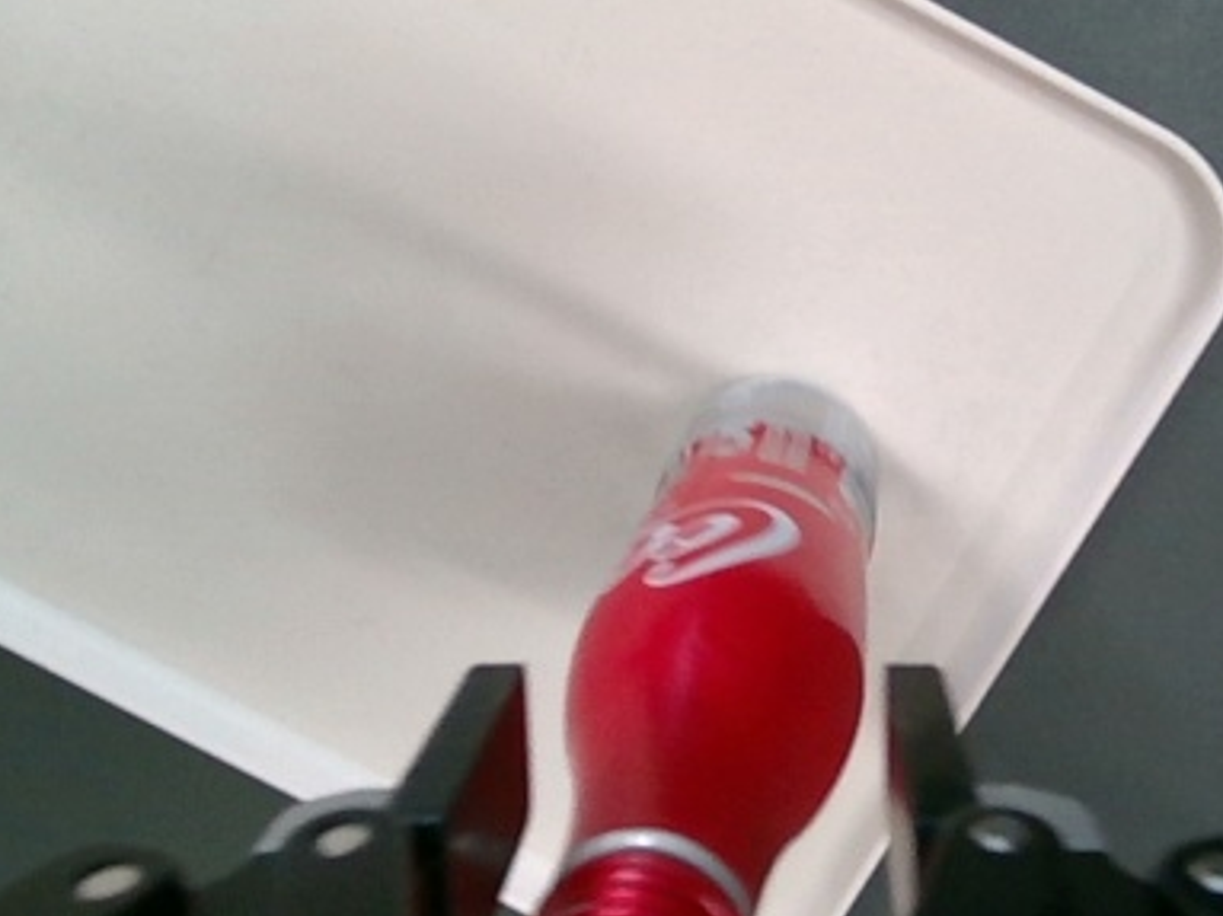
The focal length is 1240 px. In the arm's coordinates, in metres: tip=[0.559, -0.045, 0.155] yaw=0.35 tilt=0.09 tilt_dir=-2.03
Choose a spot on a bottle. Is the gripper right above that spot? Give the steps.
Bottle: pixel (723, 623)
Where the gripper would land: (687, 727)
Offset right in the picture ≈ 0.004 m
Offset up in the picture ≈ 0.007 m
Picture right, in the arm's axes = (cos(yaw), sin(yaw)) = (cos(0.35), sin(0.35)) = (0.939, 0.343)
Picture up, in the arm's axes = (-sin(yaw), cos(yaw)) = (-0.343, 0.939)
Move = offset right * picture right + offset up * picture up = 0.004 * (0.939, 0.343) + 0.007 * (-0.343, 0.939) = (0.001, 0.008) m
Goal = tip + move = (0.559, -0.045) + (0.001, 0.008) = (0.560, -0.037) m
Distance to move = sqrt(0.001^2 + 0.008^2) = 0.008 m
Lined up (within 0.02 m)? 0.008 < 0.02, so yes
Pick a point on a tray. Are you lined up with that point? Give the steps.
Tray: pixel (212, 177)
Where the gripper would land: (687, 727)
Offset right in the picture ≈ -0.133 m
Offset up in the picture ≈ 0.058 m
Picture right, in the arm's axes = (cos(yaw), sin(yaw)) = (cos(0.35), sin(0.35)) = (0.939, 0.343)
Picture up, in the arm's axes = (-sin(yaw), cos(yaw)) = (-0.343, 0.939)
Move = offset right * picture right + offset up * picture up = -0.133 * (0.939, 0.343) + 0.058 * (-0.343, 0.939) = (-0.145, 0.009) m
Goal = tip + move = (0.559, -0.045) + (-0.145, 0.009) = (0.414, -0.036) m
Distance to move = sqrt((-0.145)^2 + 0.009^2) = 0.145 m
Lined up (within 0.02 m)? 0.145 >= 0.02, so no
